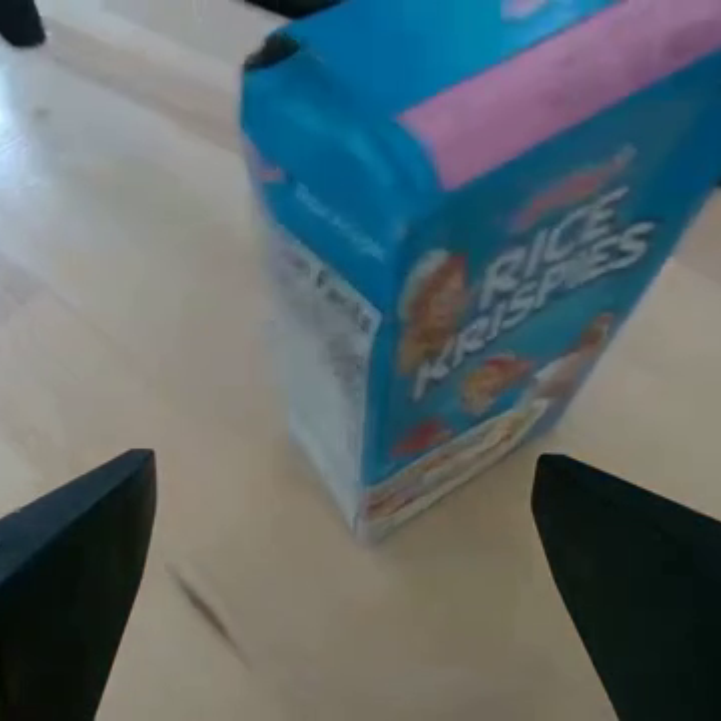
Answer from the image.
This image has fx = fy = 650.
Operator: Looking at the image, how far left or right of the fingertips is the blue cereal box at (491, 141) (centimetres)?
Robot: Right: 1.5 cm.
